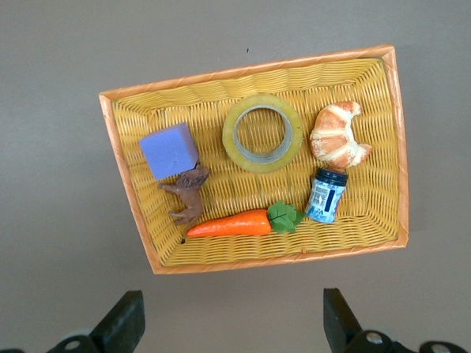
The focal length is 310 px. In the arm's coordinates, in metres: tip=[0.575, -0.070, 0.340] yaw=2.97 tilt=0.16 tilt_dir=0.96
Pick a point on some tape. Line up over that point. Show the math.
Tape: at (262, 163)
Where the gripper would land: (258, 172)
Gap right in the image ≈ 0.006 m
Gap up in the image ≈ 0.012 m
Image right, in the arm's axes = (cos(yaw), sin(yaw)) = (cos(2.97), sin(2.97)) = (-0.985, 0.171)
Image up, in the arm's axes = (-sin(yaw), cos(yaw)) = (-0.171, -0.985)
Move = gap right × image right + gap up × image up = 0.006 × (-0.985, 0.171) + 0.012 × (-0.171, -0.985) = (-0.008, -0.011) m
Goal = tip + move = (0.575, -0.070) + (-0.008, -0.011) = (0.567, -0.081) m
Distance to move = √((-0.008)² + (-0.011)²) = 0.014 m
Lined up before the move (within 0.02 m)? 0.014 < 0.02, so yes
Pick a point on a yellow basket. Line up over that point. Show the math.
Yellow basket: at (371, 223)
Where the gripper would land: (258, 172)
Gap right in the image ≈ 0.178 m
Gap up in the image ≈ -0.091 m
Image right, in the arm's axes = (cos(yaw), sin(yaw)) = (cos(2.97), sin(2.97)) = (-0.985, 0.171)
Image up, in the arm's axes = (-sin(yaw), cos(yaw)) = (-0.171, -0.985)
Move = gap right × image right + gap up × image up = 0.178 × (-0.985, 0.171) + (-0.091) × (-0.171, -0.985) = (-0.160, 0.120) m
Goal = tip + move = (0.575, -0.070) + (-0.160, 0.120) = (0.415, 0.050) m
Distance to move = √((-0.160)² + 0.120²) = 0.200 m
Lined up before the move (within 0.02 m)? 0.200 ≥ 0.02, so no
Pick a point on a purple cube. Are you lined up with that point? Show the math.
Purple cube: at (169, 149)
Where the gripper would land: (258, 172)
Gap right in the image ≈ -0.121 m
Gap up in the image ≈ 0.037 m
Image right, in the arm's axes = (cos(yaw), sin(yaw)) = (cos(2.97), sin(2.97)) = (-0.985, 0.171)
Image up, in the arm's axes = (-sin(yaw), cos(yaw)) = (-0.171, -0.985)
Move = gap right × image right + gap up × image up = -0.121 × (-0.985, 0.171) + 0.037 × (-0.171, -0.985) = (0.113, -0.057) m
Goal = tip + move = (0.575, -0.070) + (0.113, -0.057) = (0.688, -0.127) m
Distance to move = √(0.113² + (-0.057)²) = 0.127 m
Lined up (within 0.02 m)? 0.127 ≥ 0.02, so no
